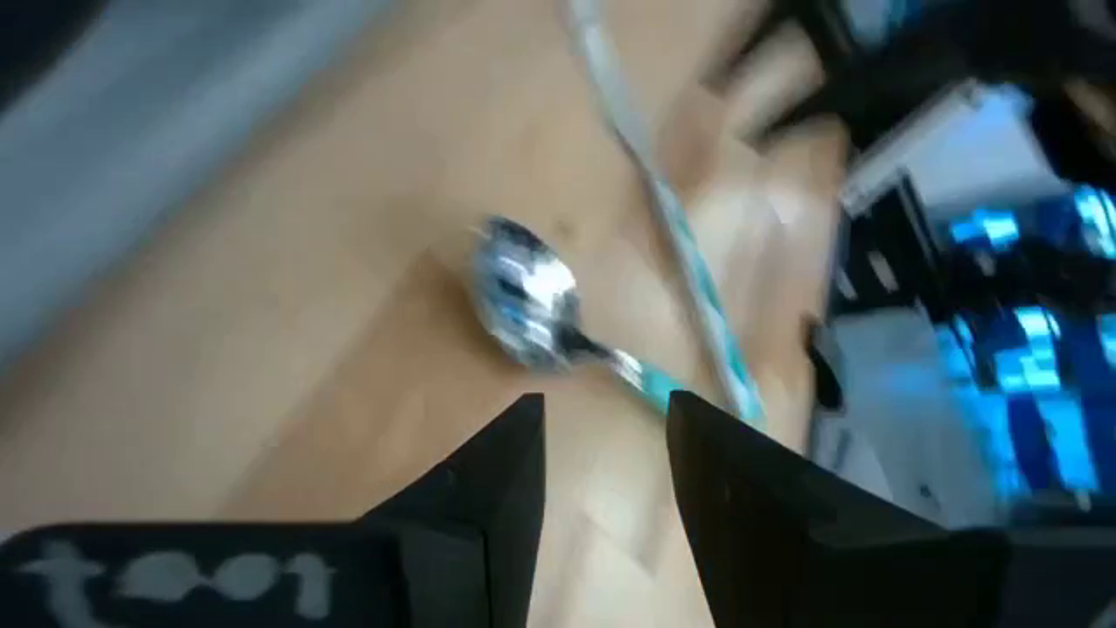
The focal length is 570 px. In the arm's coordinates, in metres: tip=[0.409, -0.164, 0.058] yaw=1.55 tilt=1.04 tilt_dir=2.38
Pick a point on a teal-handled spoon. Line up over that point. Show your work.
Teal-handled spoon: pixel (525, 286)
Where the gripper would land: (431, 443)
Offset right in the picture ≈ 0.009 m
Offset up in the picture ≈ 0.040 m
Picture right, in the arm's axes = (cos(yaw), sin(yaw)) = (cos(1.55), sin(1.55)) = (0.021, 1.000)
Picture up, in the arm's axes = (-sin(yaw), cos(yaw)) = (-1.000, 0.021)
Move = offset right * picture right + offset up * picture up = 0.009 * (0.021, 1.000) + 0.040 * (-1.000, 0.021) = (-0.040, 0.010) m
Goal = tip + move = (0.409, -0.164) + (-0.040, 0.010) = (0.369, -0.154) m
Length of the move = sqrt((-0.040)^2 + 0.010^2) = 0.041 m
Lined up to begin with (within 0.02 m)? 0.041 >= 0.02, so no
